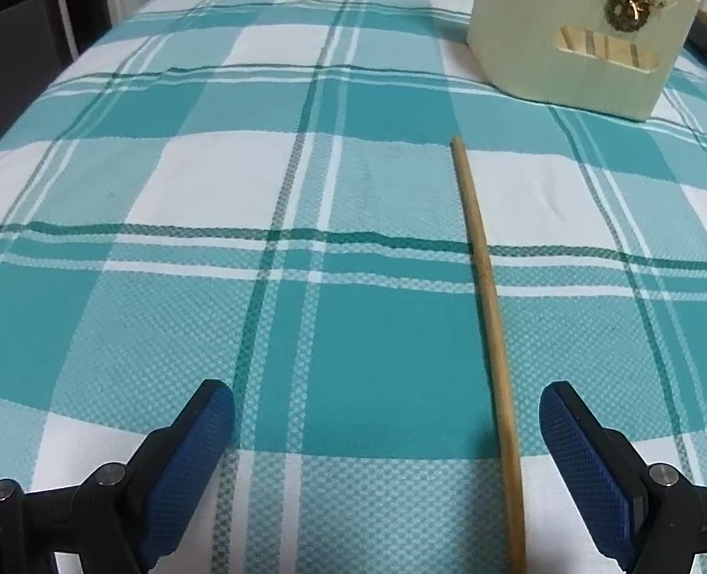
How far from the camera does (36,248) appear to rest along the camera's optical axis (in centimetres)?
18.0

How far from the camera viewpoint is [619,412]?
0.459ft

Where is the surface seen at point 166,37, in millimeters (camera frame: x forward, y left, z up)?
(329, 182, 232)

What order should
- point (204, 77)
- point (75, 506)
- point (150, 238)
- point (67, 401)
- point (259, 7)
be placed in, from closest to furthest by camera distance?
point (75, 506) < point (67, 401) < point (150, 238) < point (204, 77) < point (259, 7)

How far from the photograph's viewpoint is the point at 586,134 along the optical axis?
10.08 inches

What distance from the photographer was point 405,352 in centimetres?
15.7

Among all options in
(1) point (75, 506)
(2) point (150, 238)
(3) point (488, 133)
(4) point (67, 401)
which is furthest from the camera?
(3) point (488, 133)

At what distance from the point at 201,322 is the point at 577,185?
212 millimetres

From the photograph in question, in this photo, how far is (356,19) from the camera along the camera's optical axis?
1.166 ft

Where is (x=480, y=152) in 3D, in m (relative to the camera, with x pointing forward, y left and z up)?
(0.233, -0.074, 0.079)

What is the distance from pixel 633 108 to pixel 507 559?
1.104ft

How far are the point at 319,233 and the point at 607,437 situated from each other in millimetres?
144

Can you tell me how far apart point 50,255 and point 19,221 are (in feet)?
0.158

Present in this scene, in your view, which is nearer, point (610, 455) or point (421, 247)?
point (610, 455)

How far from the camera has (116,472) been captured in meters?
0.074

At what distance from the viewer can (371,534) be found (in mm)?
118

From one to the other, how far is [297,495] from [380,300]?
0.082m

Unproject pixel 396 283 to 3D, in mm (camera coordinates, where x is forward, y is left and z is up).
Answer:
(176, -18, 1)

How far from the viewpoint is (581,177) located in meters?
0.225

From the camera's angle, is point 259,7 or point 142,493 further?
point 259,7

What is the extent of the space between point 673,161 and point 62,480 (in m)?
0.413

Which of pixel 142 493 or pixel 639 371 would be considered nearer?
pixel 142 493

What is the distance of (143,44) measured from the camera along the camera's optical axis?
1.065 ft
